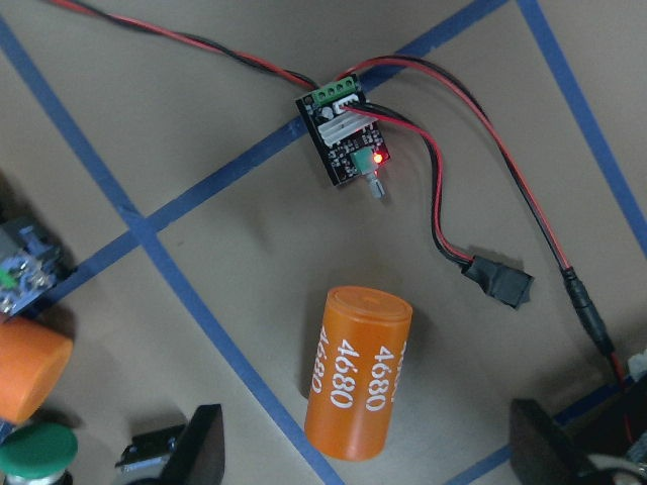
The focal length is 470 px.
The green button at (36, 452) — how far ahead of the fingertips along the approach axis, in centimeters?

About 8.4 cm

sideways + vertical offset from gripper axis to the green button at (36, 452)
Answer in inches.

Left: 6.7 in / down: 2.6 in

